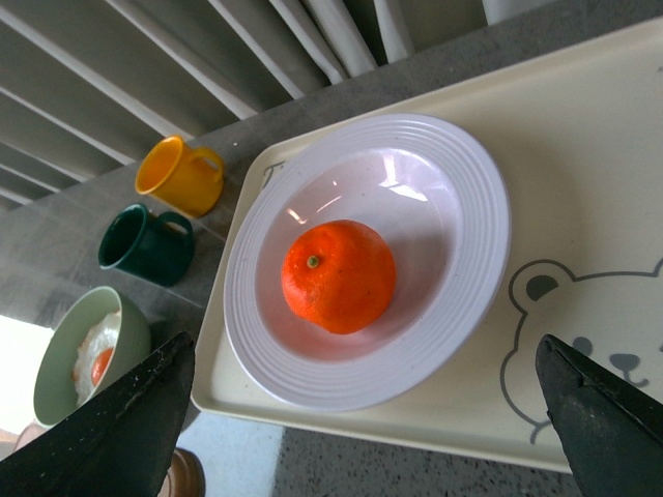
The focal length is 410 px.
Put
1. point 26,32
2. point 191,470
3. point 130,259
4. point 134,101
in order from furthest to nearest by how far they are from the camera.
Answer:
1. point 134,101
2. point 26,32
3. point 130,259
4. point 191,470

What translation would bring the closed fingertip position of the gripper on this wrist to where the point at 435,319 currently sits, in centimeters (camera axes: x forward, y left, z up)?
(12.9, -5.0, -1.4)

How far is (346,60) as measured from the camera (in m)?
0.415

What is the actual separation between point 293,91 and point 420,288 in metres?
0.302

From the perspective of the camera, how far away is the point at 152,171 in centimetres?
46.0

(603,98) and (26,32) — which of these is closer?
(603,98)

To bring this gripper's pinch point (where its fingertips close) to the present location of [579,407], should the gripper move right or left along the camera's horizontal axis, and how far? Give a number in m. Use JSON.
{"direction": "right", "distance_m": 0.043}

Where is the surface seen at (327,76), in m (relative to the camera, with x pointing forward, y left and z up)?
(0.448, 0.004, 0.193)

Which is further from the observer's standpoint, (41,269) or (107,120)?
(41,269)

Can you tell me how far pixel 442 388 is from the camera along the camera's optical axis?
0.779 ft

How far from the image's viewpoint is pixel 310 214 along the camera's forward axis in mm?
360

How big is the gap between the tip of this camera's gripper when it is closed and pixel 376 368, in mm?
142

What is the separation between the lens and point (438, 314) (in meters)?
0.229

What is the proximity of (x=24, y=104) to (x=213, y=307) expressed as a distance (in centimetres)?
44.0

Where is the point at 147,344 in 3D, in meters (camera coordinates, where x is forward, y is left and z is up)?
(0.392, 0.176, -0.087)

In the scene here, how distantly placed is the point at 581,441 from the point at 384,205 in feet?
0.838

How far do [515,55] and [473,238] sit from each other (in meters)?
0.187

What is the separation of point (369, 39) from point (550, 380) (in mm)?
399

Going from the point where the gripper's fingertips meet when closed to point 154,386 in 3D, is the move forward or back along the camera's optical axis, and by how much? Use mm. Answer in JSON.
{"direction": "back", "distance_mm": 21}

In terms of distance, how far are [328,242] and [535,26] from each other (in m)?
0.257

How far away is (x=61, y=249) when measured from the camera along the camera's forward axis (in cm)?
65.3

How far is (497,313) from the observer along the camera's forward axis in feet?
0.789

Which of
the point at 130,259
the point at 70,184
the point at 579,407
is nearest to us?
the point at 579,407

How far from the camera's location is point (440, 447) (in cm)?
22.0

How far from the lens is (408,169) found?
30.1 centimetres

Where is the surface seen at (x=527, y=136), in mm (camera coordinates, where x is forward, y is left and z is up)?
(284, -136, 81)

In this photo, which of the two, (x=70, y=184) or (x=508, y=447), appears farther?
(x=70, y=184)
